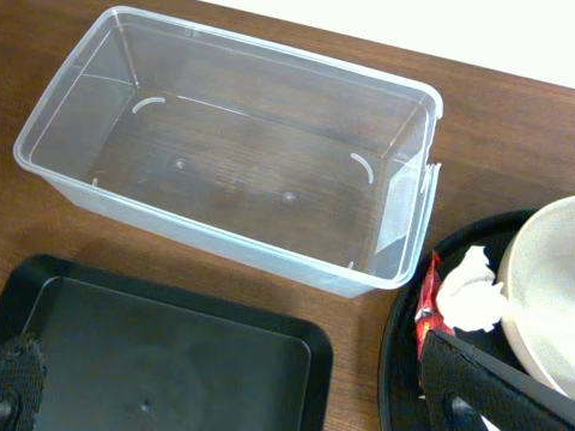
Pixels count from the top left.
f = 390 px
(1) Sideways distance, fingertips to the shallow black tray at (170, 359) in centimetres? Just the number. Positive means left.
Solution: 5.4
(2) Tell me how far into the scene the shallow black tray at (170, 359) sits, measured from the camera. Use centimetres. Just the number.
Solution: 33.0
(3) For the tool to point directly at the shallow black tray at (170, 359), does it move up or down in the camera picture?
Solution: down
